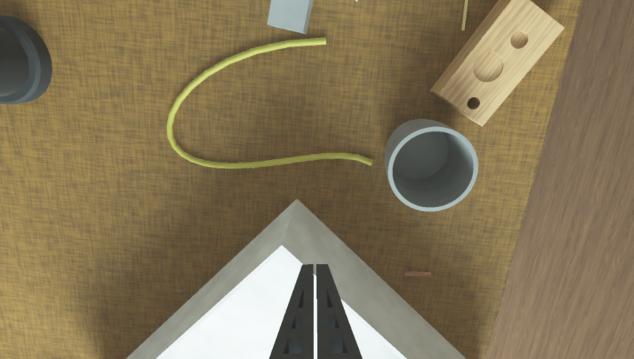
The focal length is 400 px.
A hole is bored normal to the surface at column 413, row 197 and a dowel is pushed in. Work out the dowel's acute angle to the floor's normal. 89 degrees
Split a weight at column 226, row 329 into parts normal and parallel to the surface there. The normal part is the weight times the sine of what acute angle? 90 degrees
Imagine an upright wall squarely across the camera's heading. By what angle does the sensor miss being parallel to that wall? 72 degrees
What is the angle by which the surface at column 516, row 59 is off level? 0 degrees
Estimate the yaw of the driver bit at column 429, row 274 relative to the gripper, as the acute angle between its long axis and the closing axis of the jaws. 0 degrees
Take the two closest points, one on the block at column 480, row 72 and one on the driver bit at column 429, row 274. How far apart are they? 7 inches
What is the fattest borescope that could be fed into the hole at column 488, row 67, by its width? 1 inch
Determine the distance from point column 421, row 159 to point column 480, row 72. 4 inches
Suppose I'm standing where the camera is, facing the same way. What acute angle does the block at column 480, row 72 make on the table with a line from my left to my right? 56 degrees
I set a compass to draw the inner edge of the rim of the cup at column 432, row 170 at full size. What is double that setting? 3 inches
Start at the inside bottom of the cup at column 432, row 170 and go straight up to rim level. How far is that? 3 inches
